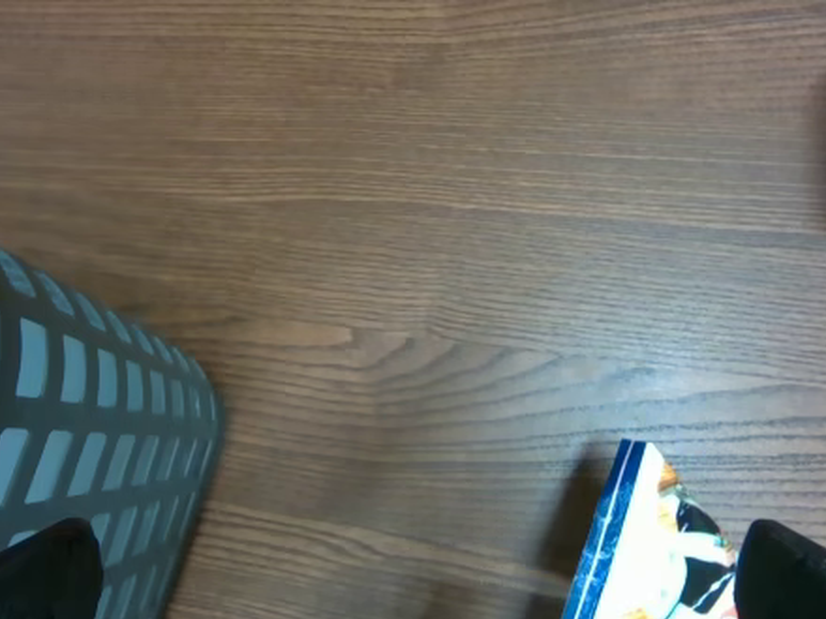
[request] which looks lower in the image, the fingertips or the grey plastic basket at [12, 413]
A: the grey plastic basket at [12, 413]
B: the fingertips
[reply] B
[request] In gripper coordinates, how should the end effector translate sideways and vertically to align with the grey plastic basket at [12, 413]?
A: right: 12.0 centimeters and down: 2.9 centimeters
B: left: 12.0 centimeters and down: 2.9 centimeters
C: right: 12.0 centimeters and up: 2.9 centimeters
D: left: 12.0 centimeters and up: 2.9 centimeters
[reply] B
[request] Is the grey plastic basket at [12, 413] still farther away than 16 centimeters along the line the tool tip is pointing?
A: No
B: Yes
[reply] A
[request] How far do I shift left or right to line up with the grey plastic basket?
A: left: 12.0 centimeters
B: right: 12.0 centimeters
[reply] A
